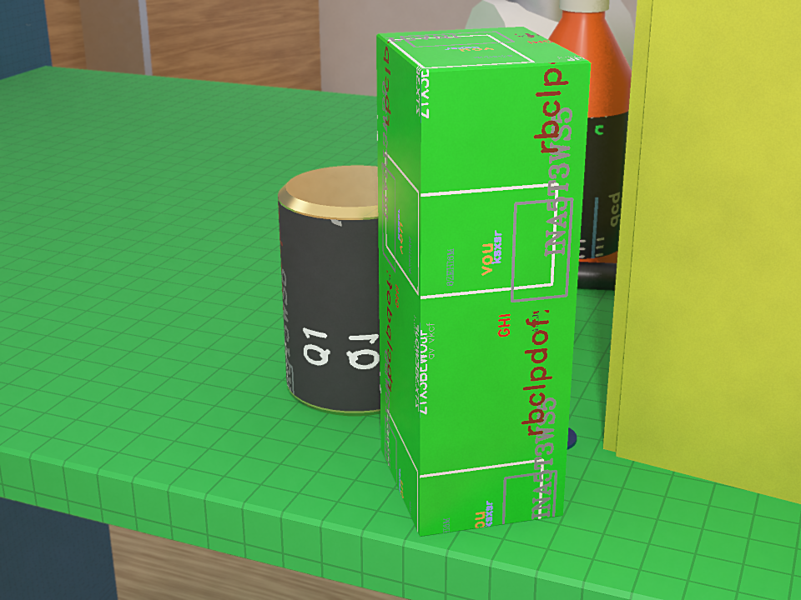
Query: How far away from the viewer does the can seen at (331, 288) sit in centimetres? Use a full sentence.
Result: The estimated depth of the can seen at (331, 288) from the camera is 55 cm.
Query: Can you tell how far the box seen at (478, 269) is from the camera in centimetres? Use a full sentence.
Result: The box seen at (478, 269) appears at a camera distance of 44 cm.
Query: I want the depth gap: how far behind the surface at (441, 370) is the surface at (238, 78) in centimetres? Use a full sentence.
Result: The front-to-back separation from the surface at (441, 370) back to the surface at (238, 78) is 383 cm.
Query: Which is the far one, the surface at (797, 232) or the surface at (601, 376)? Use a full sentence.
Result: Checking the surface at (797, 232) against the surface at (601, 376), the farther from the camera turns out to be the surface at (601, 376).
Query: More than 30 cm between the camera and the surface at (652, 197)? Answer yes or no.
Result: Yes.
